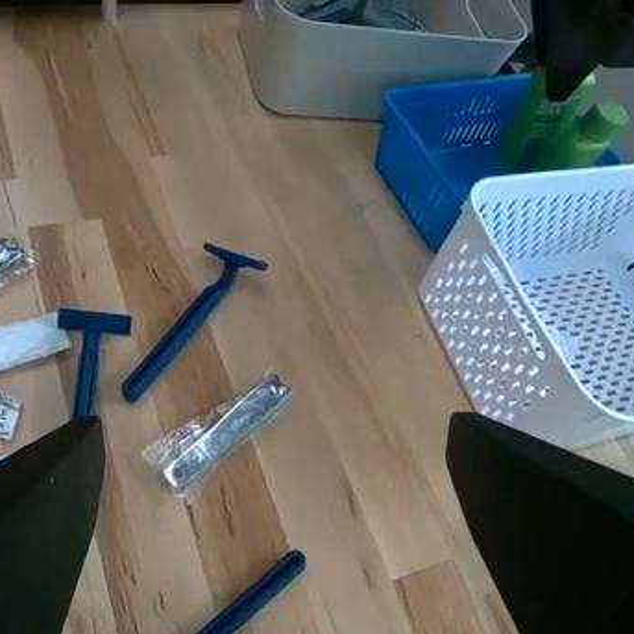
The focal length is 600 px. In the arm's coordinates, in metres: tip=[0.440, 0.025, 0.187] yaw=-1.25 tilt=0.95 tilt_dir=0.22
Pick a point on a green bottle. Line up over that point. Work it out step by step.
Green bottle: pixel (544, 117)
Spot straight below the gripper: (195, 610)
Error right in the image ≈ 0.207 m
Error up in the image ≈ 0.283 m
Image right, in the arm's axes = (cos(yaw), sin(yaw)) = (cos(-1.25), sin(-1.25)) = (0.315, -0.949)
Image up, in the arm's axes = (-sin(yaw), cos(yaw)) = (0.949, 0.315)
Move = error right · image right + error up · image up = 0.207 · (0.315, -0.949) + 0.283 · (0.949, 0.315) = (0.334, -0.107) m
Target = tip + move = (0.440, 0.025) + (0.334, -0.107) = (0.774, -0.082) m
Length of the move = √(0.334² + (-0.107)²) = 0.351 m
Lined up before moving (within 0.02 m)? 0.351 ≥ 0.02, so no
